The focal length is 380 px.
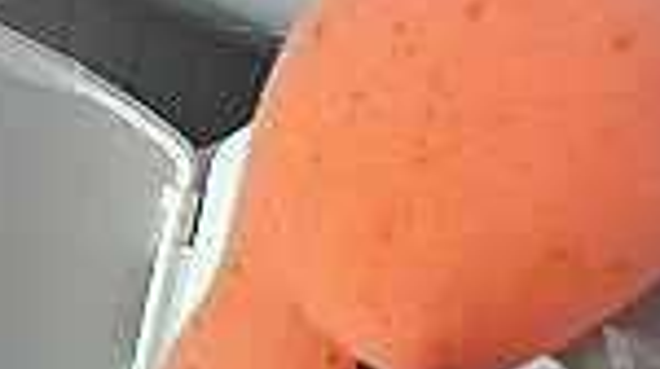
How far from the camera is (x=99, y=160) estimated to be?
0.271 metres

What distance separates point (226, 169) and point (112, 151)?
83 millimetres

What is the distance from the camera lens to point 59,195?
0.854 feet

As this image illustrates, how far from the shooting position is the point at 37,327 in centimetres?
26.2

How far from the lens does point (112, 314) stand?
287mm

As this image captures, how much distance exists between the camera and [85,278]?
27.5 cm

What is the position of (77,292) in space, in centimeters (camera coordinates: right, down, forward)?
(-18.3, 7.8, 27.3)

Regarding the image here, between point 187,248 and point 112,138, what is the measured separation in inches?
3.75

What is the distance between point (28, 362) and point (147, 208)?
13.1cm

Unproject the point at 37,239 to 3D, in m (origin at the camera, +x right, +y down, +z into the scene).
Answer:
(-0.198, 0.037, 0.256)

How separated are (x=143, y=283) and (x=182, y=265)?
36 millimetres

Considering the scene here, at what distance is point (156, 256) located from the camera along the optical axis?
29.6cm

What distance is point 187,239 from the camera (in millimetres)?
293

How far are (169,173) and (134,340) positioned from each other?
0.135 meters

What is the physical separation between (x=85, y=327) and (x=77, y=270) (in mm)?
45

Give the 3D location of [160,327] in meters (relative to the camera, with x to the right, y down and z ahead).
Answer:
(-0.130, 0.110, 0.291)

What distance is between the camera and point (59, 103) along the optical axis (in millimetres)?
252

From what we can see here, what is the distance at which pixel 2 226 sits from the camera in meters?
0.244
